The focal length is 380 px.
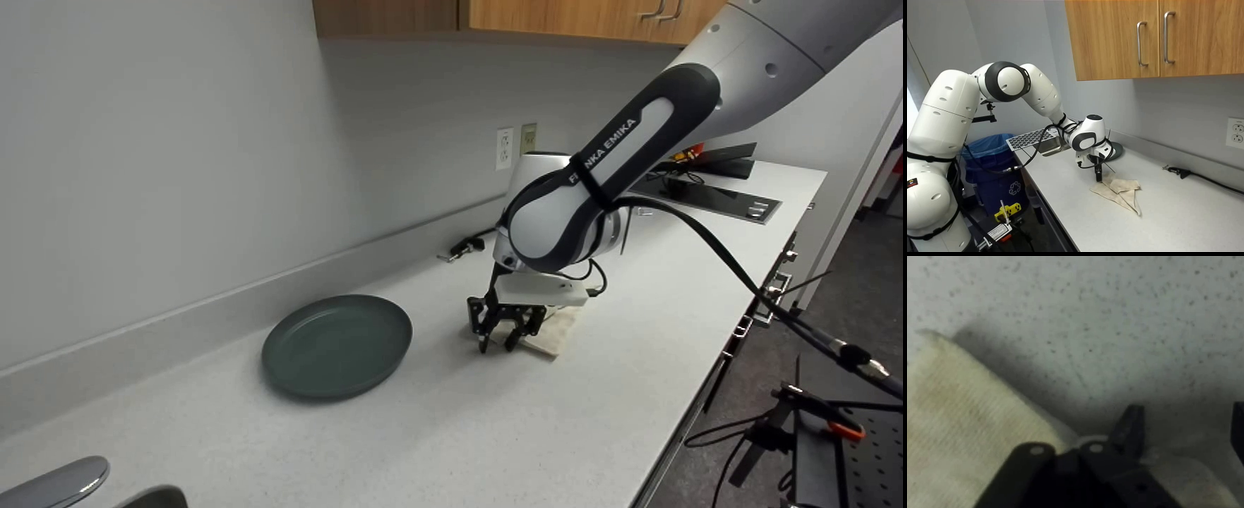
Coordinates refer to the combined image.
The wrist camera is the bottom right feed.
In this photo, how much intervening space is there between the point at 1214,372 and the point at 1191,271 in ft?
0.15

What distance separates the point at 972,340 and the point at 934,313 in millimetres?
16

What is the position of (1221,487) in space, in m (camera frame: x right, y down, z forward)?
(0.068, 0.049, 0.169)

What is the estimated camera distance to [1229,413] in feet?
0.54

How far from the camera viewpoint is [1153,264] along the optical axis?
0.474 feet

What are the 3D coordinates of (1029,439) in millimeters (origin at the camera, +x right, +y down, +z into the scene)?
(-18, 23, 154)

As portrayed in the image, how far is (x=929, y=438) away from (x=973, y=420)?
1.8 cm

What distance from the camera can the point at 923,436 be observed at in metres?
0.15

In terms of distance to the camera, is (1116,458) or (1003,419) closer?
(1116,458)

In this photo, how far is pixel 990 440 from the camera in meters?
0.15

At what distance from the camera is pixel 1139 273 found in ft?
0.47

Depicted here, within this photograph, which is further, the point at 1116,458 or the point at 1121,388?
the point at 1121,388

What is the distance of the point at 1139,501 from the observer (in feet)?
0.30

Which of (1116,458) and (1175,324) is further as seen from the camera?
(1175,324)

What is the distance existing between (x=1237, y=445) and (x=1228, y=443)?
1.4cm

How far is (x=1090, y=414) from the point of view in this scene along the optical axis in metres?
0.16

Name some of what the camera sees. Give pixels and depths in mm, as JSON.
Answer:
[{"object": "towel", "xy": [924, 447], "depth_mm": 153}]

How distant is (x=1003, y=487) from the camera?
4.16 inches
